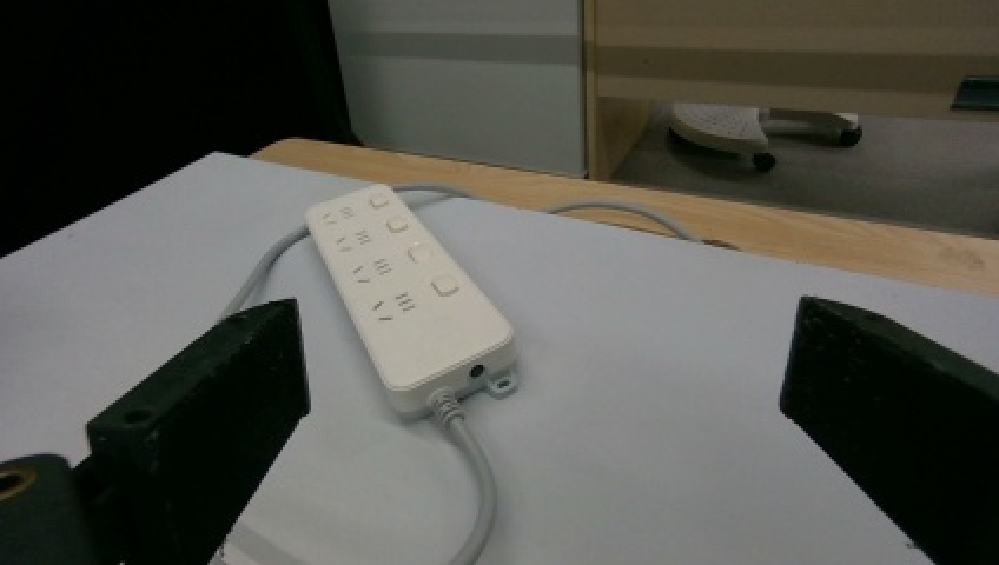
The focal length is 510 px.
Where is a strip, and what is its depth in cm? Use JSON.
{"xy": [406, 293], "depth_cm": 29.6}
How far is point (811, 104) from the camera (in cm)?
121.7
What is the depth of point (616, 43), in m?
1.321
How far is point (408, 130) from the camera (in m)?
1.776
